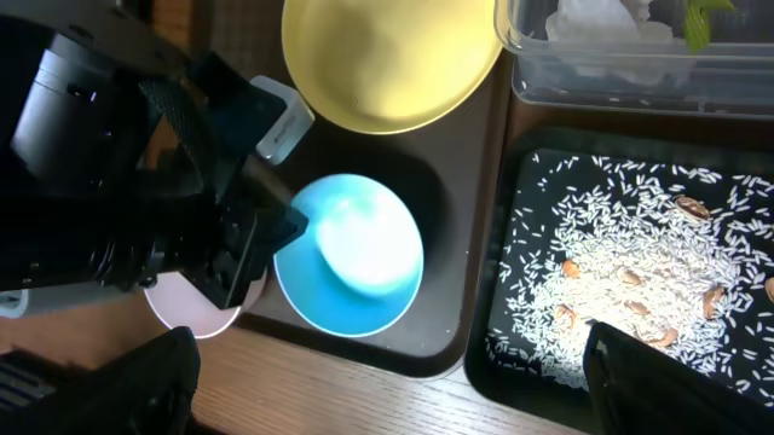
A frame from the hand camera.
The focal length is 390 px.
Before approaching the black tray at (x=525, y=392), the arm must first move 102 millimetres to the right and 163 millimetres down.
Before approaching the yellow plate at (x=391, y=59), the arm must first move 4 millimetres to the right and 55 millimetres up.
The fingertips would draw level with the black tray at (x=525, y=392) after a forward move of 134 millimetres.
